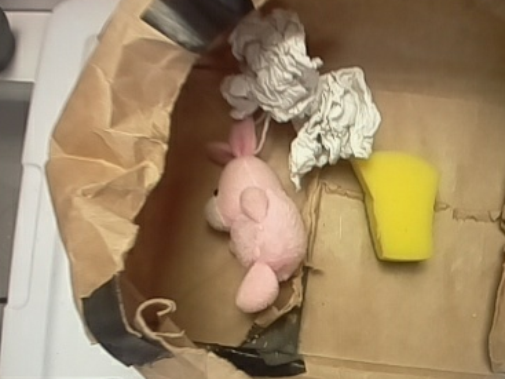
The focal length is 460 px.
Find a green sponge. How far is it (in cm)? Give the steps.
Location: (398, 203)
Edge pixels: (394, 152), (394, 261)
Span in pixels = 261 − 152 = 109 px
True span ≈ 5.2 cm
Distance = focal length × true span / span in pixels = 460 × 5.2 / 109 = 21.9 cm
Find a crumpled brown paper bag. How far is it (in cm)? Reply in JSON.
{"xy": [167, 93], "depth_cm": 15.6}
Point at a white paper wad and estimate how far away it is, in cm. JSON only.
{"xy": [303, 93], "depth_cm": 19.8}
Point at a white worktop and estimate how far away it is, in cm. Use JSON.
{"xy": [65, 325], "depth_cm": 24.4}
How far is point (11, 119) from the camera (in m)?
0.280
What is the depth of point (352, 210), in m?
0.241
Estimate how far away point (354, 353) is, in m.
0.236
